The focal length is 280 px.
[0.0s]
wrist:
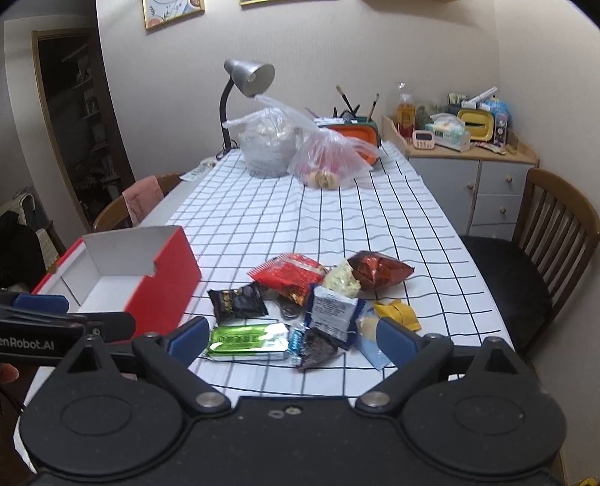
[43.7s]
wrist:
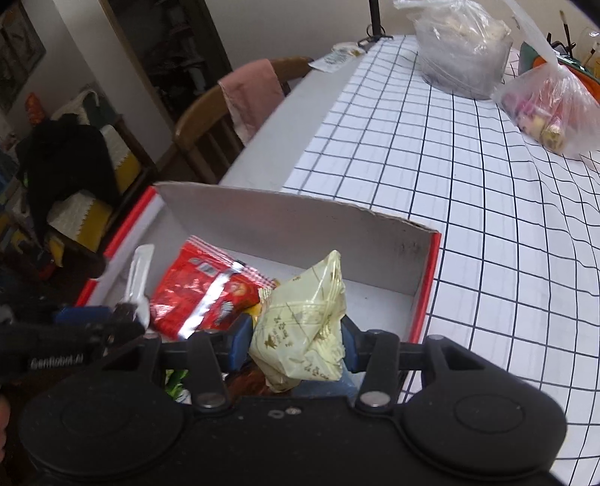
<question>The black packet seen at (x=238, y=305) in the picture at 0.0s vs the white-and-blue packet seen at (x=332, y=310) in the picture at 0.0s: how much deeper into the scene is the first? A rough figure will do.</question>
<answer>Approximately 54 millimetres.</answer>
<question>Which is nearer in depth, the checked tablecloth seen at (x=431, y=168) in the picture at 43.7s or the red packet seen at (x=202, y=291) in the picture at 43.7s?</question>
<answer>The red packet sits closer.</answer>
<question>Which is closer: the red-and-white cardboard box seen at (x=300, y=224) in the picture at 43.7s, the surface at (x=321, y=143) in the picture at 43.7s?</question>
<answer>The red-and-white cardboard box seen at (x=300, y=224) in the picture at 43.7s, by the look of it.</answer>
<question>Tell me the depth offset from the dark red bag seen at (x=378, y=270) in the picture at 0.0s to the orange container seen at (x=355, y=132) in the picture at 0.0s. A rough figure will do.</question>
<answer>About 343 millimetres.</answer>
